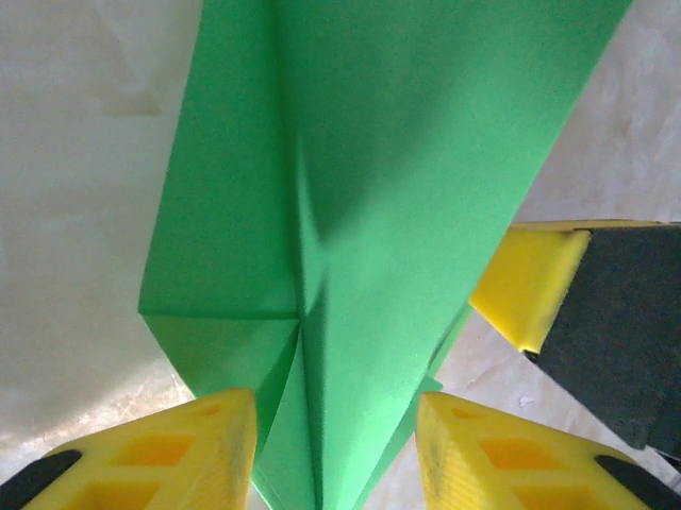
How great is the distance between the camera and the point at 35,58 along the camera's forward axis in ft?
0.258

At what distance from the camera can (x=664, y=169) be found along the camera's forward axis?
0.259m

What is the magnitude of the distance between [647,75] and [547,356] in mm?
200

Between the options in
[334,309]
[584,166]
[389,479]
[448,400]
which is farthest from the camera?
[584,166]

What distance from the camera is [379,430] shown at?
11.3 cm

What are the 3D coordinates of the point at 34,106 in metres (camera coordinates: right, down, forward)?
(-0.058, -0.029, 0.080)

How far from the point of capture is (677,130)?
0.841ft

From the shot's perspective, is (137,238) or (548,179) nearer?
(137,238)

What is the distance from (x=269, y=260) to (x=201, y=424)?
4.2 cm

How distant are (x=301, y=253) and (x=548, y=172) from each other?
0.137m

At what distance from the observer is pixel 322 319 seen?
106 mm

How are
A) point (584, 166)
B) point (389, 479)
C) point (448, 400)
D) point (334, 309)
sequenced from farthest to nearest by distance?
1. point (584, 166)
2. point (389, 479)
3. point (334, 309)
4. point (448, 400)

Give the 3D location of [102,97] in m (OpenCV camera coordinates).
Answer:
(-0.048, -0.034, 0.086)

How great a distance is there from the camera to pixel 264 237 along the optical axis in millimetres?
102

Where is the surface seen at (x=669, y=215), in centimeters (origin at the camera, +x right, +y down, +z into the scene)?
(22.9, -3.0, 28.1)

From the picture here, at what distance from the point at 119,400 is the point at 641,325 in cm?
12.7

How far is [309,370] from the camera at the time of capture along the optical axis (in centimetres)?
11.2

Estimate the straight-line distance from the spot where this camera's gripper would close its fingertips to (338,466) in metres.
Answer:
0.036

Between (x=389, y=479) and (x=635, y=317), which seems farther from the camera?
(x=389, y=479)

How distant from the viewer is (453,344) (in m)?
0.174

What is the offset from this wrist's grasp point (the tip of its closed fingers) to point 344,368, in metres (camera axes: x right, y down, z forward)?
(0.002, -0.006, 0.015)

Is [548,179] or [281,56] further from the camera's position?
[548,179]

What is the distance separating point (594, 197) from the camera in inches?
8.45

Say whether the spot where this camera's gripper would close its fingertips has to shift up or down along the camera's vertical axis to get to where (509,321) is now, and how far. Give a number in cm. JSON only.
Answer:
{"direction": "up", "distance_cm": 1.8}

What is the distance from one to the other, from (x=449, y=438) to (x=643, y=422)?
0.214 feet

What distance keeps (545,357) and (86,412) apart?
113 mm

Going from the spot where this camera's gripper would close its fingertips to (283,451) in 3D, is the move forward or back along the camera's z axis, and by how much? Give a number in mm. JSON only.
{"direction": "forward", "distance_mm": 23}
